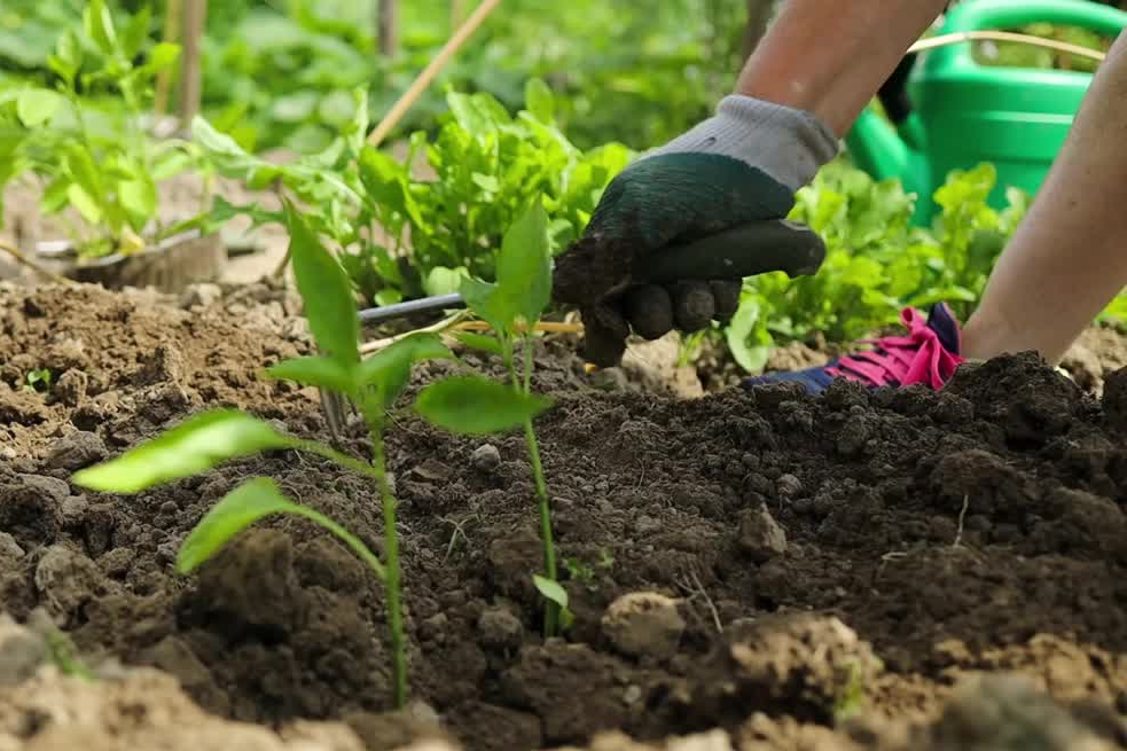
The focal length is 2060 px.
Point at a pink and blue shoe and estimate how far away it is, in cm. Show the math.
Location: (892, 357)
Edge pixels: (745, 384), (957, 339)
Size in the image = sqrt((957 - 745)**2 + (384 - 339)**2) = 217 px
True size ~ 12.6 cm
Depth = focal length * true size / size in the image = 2060 * 12.6 / 217 = 119.6 cm
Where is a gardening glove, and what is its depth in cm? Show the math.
Location: (685, 213)
Edge pixels: (585, 319), (801, 110)
Size in the image = sqrt((801 - 585)**2 + (319 - 110)**2) = 301 px
True size ~ 15.7 cm
Depth = focal length * true size / size in the image = 2060 * 15.7 / 301 = 107.4 cm
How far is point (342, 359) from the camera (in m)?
0.852
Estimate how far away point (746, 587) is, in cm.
92.1
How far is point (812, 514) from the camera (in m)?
0.979
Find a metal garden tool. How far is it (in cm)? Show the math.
Location: (659, 273)
Edge pixels: (320, 392), (822, 243)
Size in the image = sqrt((822 - 320)**2 + (392 - 243)**2) = 524 px
True size ~ 27.2 cm
Depth = focal length * true size / size in the image = 2060 * 27.2 / 524 = 106.9 cm
